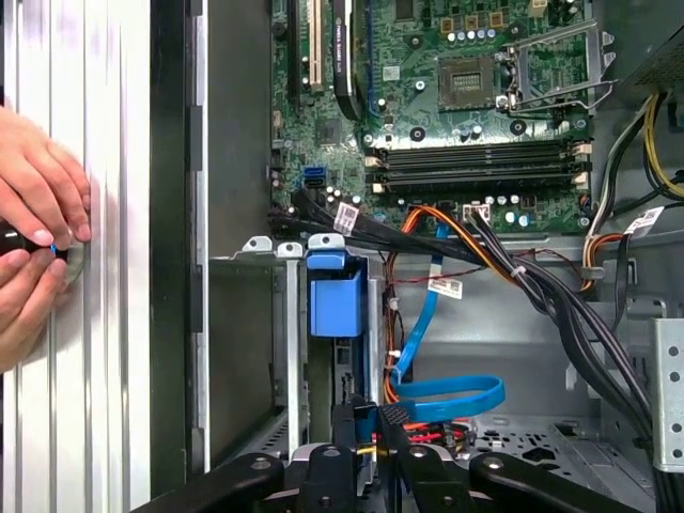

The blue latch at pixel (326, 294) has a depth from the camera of 20 cm.
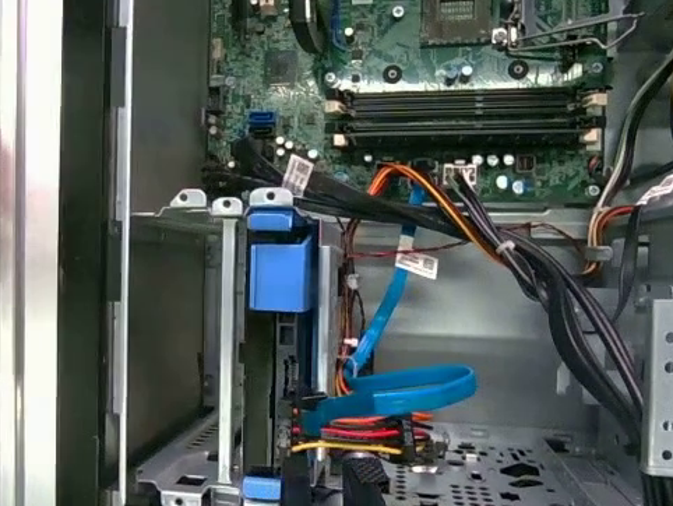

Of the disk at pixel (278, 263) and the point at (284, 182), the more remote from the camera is the point at (284, 182).
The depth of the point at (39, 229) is 40 cm.
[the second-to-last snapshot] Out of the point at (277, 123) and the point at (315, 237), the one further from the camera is the point at (277, 123).
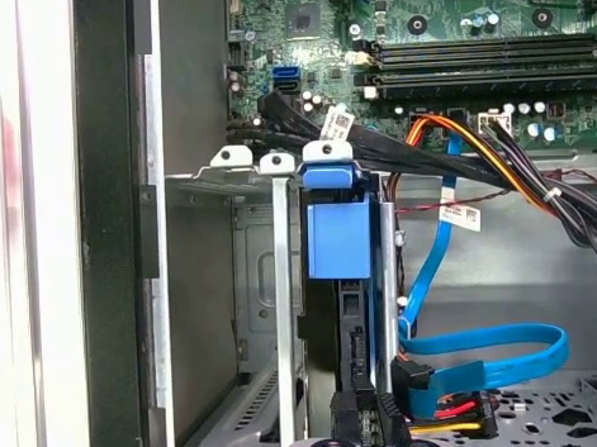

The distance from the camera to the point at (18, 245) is 37 cm.
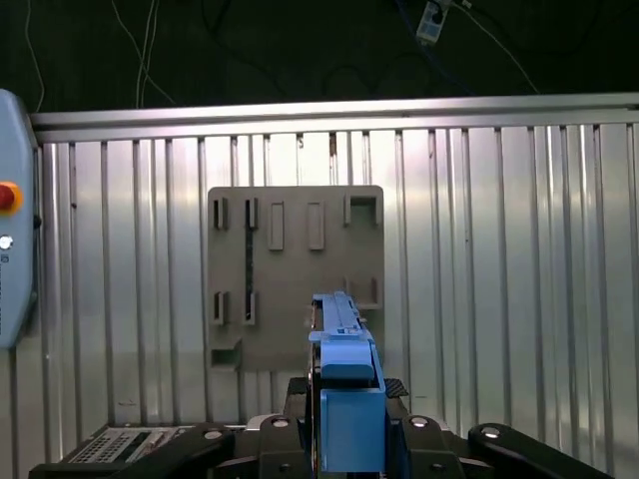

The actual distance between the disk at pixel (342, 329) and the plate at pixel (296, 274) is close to 30 cm.
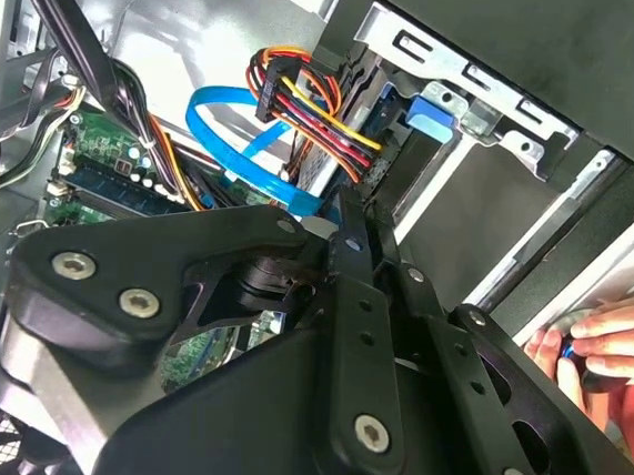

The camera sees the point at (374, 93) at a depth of 17 cm.
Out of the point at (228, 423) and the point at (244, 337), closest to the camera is the point at (228, 423).
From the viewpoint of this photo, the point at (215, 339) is 38 cm away.
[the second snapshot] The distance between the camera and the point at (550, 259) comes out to 29 cm.
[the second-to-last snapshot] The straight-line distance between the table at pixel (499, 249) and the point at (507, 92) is 107 cm.
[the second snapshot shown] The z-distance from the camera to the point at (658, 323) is 20 cm.
